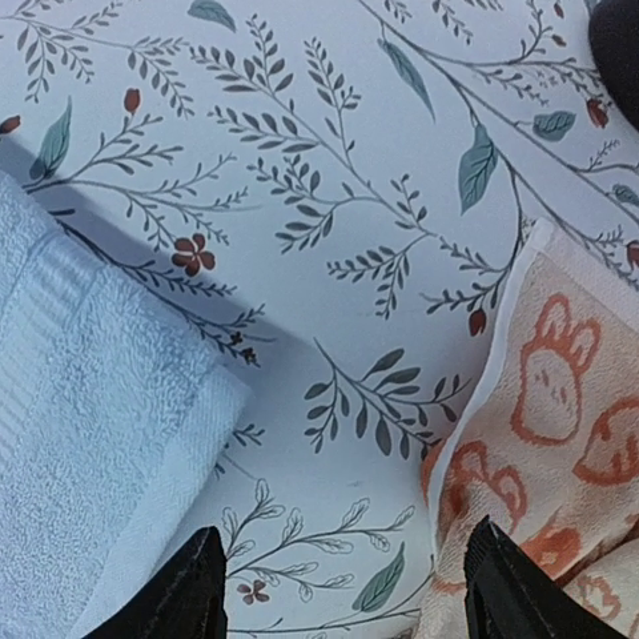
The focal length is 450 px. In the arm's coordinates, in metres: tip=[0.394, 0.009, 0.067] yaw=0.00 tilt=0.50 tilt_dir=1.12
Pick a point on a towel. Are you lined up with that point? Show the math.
Towel: at (597, 392)
Where the gripper would land: (305, 466)
Gap right in the picture: about 0.130 m
Gap up in the picture: about 0.016 m
Picture right, in the arm's axes = (cos(yaw), sin(yaw)) = (cos(0.00), sin(0.00)) = (1.000, 0.000)
Picture up, in the arm's axes = (-sin(yaw), cos(yaw)) = (0.000, 1.000)
Move = gap right * picture right + gap up * picture up = 0.130 * (1.000, 0.000) + 0.016 * (0.000, 1.000) = (0.130, 0.016) m
New position = tip + move = (0.394, 0.009) + (0.130, 0.016) = (0.524, 0.025) m
Distance to move = sqrt(0.130^2 + 0.016^2) = 0.131 m
Lined up (within 0.02 m)? 0.131 >= 0.02, so no
